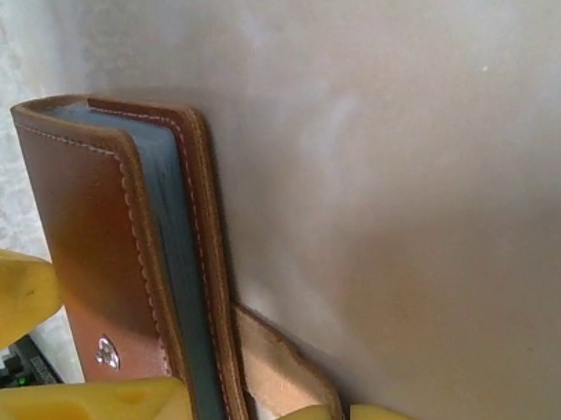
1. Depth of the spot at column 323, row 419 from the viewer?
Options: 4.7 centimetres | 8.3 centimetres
8.3 centimetres
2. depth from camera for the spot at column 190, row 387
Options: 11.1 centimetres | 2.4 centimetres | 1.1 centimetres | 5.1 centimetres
11.1 centimetres
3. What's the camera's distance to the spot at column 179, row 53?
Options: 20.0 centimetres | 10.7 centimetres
10.7 centimetres
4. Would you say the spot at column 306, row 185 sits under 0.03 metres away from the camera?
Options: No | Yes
No
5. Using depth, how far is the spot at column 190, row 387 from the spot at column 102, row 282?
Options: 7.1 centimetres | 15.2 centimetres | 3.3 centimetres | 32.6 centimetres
3.3 centimetres
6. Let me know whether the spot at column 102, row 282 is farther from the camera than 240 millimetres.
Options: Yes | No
No
